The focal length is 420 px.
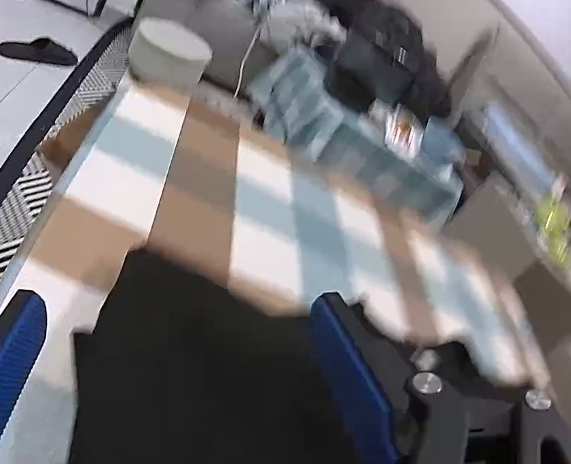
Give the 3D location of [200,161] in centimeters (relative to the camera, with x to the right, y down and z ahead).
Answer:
(-8.1, -6.8, 39.5)

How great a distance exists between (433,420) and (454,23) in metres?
3.280

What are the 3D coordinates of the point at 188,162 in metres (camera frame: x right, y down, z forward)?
(-0.090, -0.065, 0.381)

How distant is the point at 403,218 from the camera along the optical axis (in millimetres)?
607

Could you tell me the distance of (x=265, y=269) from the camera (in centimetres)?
34.5

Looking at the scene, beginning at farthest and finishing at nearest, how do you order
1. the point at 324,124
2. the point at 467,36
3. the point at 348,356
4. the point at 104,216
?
the point at 467,36, the point at 324,124, the point at 104,216, the point at 348,356

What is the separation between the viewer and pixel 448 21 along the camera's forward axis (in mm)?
2667

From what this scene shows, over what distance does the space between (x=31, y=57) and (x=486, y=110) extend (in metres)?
3.111

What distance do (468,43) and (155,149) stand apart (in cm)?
319.9

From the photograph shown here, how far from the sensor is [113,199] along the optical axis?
0.289 metres

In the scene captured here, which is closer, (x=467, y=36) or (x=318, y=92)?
(x=318, y=92)

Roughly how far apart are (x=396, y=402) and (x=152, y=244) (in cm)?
23.2

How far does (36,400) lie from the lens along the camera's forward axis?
0.168 meters

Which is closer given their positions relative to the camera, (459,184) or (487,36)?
(459,184)

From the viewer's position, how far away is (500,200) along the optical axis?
1.159 m

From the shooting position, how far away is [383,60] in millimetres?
1312

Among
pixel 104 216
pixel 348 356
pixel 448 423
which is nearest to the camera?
pixel 448 423

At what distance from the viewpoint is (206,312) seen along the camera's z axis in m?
0.255

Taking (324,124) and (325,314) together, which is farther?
(324,124)

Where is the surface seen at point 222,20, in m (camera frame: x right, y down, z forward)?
(-0.223, -0.845, 1.529)

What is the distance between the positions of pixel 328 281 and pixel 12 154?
0.919 meters

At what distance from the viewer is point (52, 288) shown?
8.39 inches

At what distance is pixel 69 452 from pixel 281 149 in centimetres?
42.4
